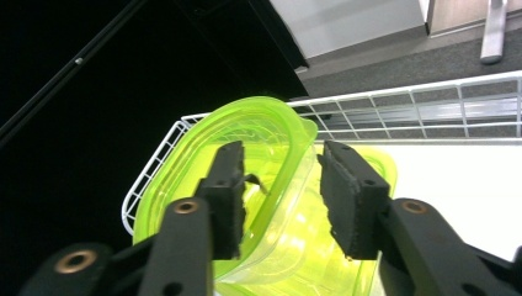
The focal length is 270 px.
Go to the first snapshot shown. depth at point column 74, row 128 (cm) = 99.3
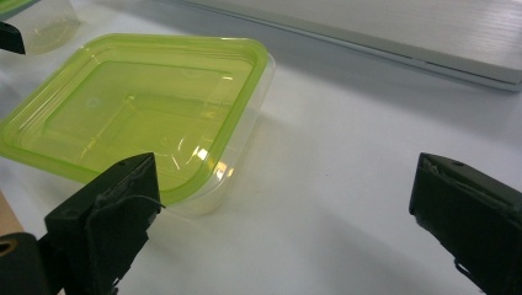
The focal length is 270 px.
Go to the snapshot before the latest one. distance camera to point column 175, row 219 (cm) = 6.5
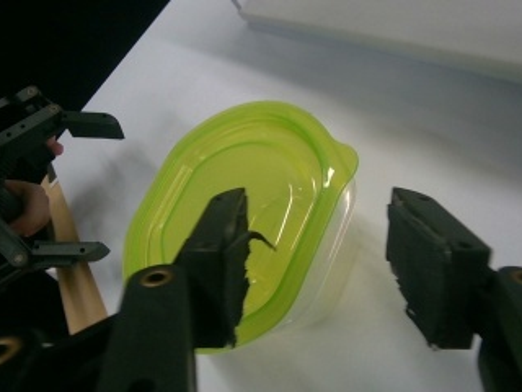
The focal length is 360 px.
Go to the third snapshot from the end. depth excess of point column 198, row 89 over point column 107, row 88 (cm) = 29.4
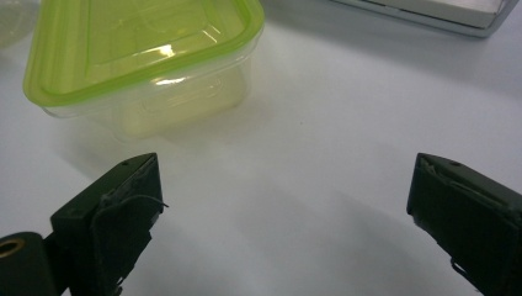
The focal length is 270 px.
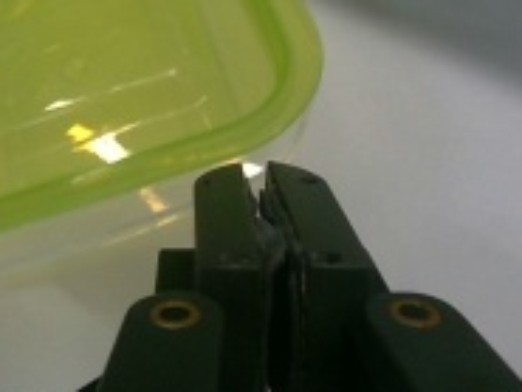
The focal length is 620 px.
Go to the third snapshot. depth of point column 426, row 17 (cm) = 18.2
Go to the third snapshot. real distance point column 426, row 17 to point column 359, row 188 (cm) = 9.9
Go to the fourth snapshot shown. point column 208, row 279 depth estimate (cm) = 11.6
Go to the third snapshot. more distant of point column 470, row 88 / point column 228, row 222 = point column 470, row 88
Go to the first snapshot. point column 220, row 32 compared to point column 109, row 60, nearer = point column 109, row 60
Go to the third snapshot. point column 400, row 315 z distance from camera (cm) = 14.4
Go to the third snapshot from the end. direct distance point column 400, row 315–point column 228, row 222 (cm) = 9.8
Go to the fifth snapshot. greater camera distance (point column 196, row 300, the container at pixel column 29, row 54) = container at pixel column 29, row 54
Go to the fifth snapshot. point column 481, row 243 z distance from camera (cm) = 15.0
